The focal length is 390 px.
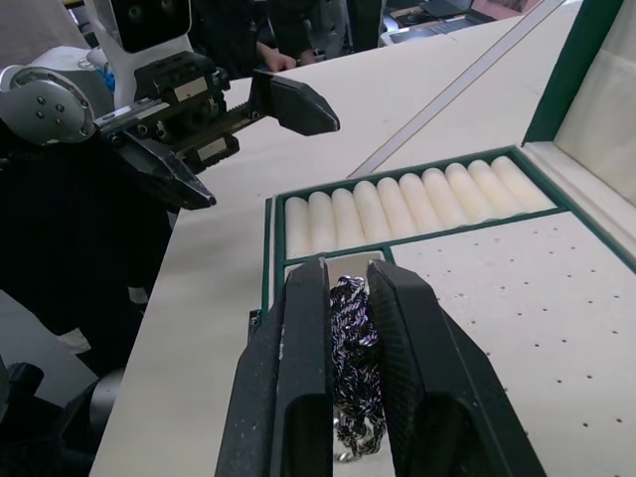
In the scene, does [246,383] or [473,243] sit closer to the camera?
[246,383]

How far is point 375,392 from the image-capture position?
80 millimetres

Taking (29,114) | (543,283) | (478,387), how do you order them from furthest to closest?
(29,114) → (543,283) → (478,387)

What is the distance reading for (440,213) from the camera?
0.244 meters

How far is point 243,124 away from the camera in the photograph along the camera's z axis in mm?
249

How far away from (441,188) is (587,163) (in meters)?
0.086

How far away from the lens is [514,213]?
227 mm

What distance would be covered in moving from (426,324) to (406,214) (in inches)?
7.36

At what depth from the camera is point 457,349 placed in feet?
0.216

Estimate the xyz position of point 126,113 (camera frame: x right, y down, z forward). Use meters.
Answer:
(-0.102, -0.066, 0.203)

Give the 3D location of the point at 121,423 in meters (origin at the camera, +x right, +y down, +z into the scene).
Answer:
(-0.109, 0.102, 0.212)

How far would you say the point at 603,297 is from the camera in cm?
17.1

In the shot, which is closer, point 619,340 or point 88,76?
point 619,340

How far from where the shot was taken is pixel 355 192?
0.270 m

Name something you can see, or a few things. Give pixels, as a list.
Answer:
- bunched chain [353,373]

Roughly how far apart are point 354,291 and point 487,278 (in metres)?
0.122

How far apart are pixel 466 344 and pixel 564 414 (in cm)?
10.9

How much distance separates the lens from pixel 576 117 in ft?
0.792
